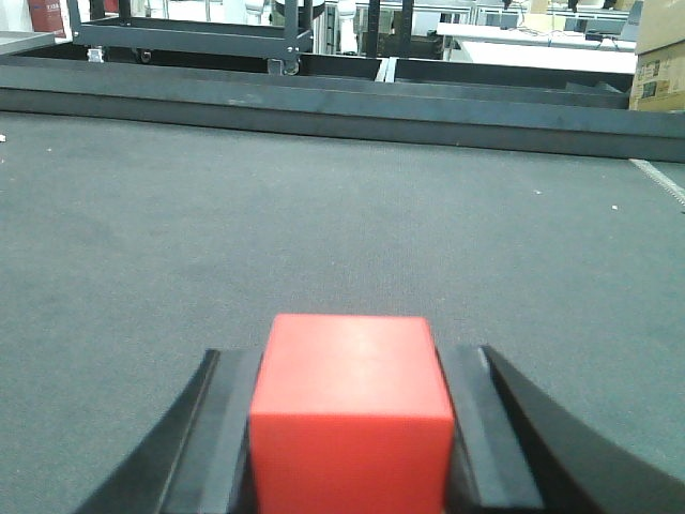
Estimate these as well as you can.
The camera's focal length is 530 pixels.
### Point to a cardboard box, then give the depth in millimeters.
[658, 70], 922 mm

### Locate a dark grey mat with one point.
[322, 205]

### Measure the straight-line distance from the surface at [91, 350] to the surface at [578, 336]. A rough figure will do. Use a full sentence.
From the surface at [91, 350] to the surface at [578, 336] it is 400 mm.

